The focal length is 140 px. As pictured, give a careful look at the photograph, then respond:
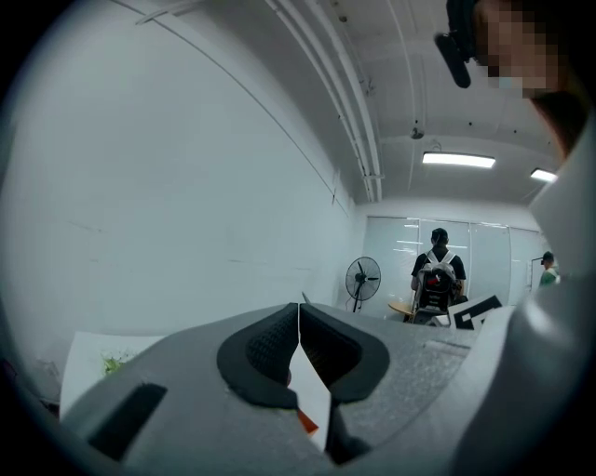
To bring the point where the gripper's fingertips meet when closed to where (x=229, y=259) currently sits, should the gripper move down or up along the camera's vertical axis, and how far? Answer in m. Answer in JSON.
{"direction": "down", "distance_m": 0.082}

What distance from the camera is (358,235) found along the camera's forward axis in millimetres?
2796

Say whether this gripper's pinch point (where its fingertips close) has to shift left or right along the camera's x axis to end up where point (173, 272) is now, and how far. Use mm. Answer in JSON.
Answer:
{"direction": "left", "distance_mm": 564}

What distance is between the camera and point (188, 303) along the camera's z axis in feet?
1.777

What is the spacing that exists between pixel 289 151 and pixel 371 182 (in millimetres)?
1839

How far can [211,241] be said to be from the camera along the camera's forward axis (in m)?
0.649

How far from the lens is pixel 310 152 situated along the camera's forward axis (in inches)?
53.86

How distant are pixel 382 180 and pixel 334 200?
5.895ft

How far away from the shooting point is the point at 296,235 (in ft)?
4.105

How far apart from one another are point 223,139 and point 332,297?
8.142ft

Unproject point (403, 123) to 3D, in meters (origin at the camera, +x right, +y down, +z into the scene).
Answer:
(1.837, -1.976, 1.708)

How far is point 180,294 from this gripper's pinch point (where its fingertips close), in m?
0.723

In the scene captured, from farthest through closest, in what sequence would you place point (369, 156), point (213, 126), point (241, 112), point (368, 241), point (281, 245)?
point (368, 241) > point (369, 156) > point (281, 245) > point (241, 112) > point (213, 126)

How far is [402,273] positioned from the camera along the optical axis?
2.221m

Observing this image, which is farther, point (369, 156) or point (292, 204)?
point (369, 156)

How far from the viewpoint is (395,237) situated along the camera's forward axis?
245.2 centimetres

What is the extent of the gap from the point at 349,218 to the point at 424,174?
2067 millimetres

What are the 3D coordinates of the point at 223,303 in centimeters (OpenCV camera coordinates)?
(-42.8, 38.6, 69.7)

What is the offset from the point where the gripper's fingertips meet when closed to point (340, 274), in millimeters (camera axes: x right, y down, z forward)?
(750, 656, 2329)

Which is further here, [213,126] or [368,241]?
[368,241]

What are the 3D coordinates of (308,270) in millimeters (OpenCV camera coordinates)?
(109, 369, 1475)

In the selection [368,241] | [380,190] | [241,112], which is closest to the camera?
[241,112]

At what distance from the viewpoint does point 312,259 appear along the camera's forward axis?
152.5 centimetres

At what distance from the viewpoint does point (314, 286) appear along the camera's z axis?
1616 millimetres

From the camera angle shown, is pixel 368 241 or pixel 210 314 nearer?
pixel 210 314

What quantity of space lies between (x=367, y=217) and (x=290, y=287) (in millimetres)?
2387

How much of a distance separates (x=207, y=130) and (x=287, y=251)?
3.232 feet
